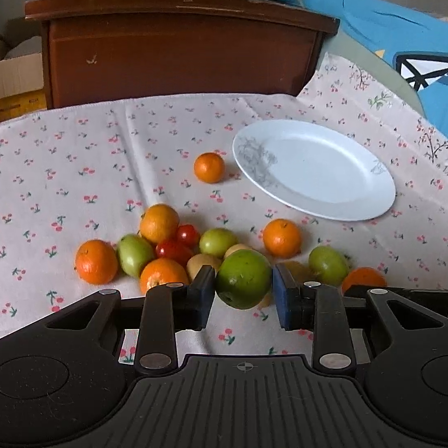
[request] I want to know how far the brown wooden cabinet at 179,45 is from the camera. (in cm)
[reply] Somewhere near 39.3cm.
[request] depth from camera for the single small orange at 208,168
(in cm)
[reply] Its depth is about 29.4cm.
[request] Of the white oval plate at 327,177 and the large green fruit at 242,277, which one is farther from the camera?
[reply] the white oval plate
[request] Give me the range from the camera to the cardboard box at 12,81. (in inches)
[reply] It's about 15.5in away.
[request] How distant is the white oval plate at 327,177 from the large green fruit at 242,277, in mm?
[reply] It comes to 239mm.
